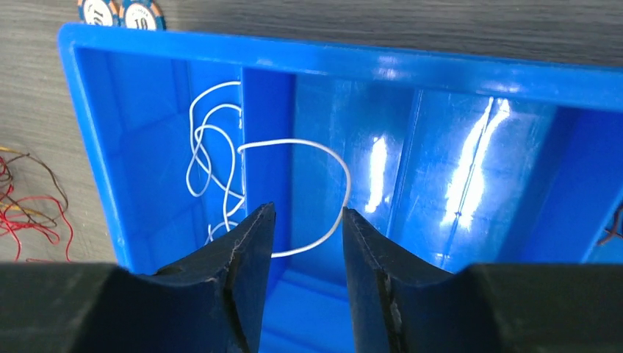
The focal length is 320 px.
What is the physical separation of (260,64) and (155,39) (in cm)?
5.2

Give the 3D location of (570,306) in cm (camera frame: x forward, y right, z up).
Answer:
(3.2, 2.6, -1.3)

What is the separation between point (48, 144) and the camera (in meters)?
0.332

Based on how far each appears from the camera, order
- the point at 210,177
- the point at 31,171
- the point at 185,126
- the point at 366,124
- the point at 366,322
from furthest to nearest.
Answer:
the point at 31,171
the point at 210,177
the point at 185,126
the point at 366,124
the point at 366,322

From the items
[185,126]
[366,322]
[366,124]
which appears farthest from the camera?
[185,126]

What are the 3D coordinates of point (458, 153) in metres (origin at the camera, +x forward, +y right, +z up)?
(0.193, 0.088, 0.015)

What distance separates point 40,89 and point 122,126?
192 mm

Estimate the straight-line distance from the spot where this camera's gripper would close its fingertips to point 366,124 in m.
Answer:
0.084

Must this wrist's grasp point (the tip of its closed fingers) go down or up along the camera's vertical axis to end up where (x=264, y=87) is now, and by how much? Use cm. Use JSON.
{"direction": "up", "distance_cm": 6.8}

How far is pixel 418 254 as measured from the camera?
0.229 m

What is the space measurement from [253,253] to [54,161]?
14.04 inches

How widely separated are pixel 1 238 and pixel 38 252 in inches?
2.90

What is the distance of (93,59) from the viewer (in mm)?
165

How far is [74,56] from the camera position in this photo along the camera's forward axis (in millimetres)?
157

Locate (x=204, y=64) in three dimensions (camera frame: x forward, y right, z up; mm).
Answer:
(227, -78, 81)

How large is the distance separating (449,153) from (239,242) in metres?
0.149

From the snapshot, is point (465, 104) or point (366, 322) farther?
point (465, 104)

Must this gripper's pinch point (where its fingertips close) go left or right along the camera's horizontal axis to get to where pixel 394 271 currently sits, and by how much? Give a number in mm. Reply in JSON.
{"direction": "right", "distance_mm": 22}

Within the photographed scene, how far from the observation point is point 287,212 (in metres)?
0.251

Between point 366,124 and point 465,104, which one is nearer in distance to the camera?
point 465,104

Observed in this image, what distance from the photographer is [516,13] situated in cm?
16.0

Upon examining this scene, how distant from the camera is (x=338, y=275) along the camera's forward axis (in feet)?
0.853

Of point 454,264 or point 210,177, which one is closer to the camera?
point 454,264

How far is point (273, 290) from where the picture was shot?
0.254 meters

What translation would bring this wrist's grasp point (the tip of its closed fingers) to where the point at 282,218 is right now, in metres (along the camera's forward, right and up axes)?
(0.095, -0.021, -0.014)

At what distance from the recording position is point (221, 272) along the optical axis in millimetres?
72

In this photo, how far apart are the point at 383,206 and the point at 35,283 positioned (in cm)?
20.7
